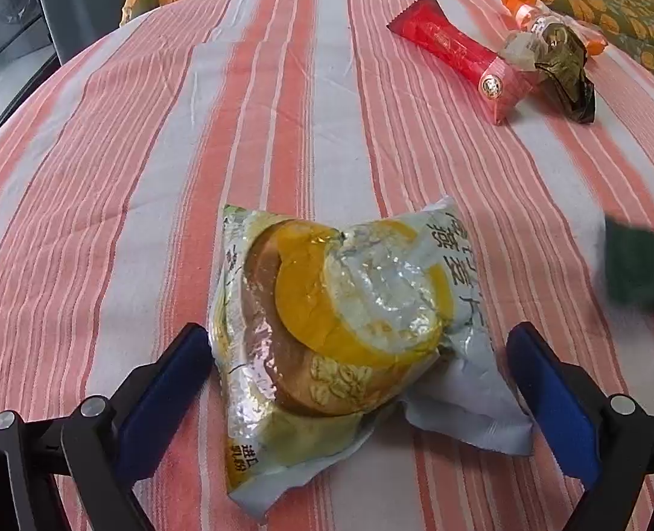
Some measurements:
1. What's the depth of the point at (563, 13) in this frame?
Close to 34.3 centimetres.
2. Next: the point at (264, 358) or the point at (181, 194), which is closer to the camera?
The point at (264, 358), by the look of it.
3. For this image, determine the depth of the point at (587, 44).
Approximately 21.7 centimetres.
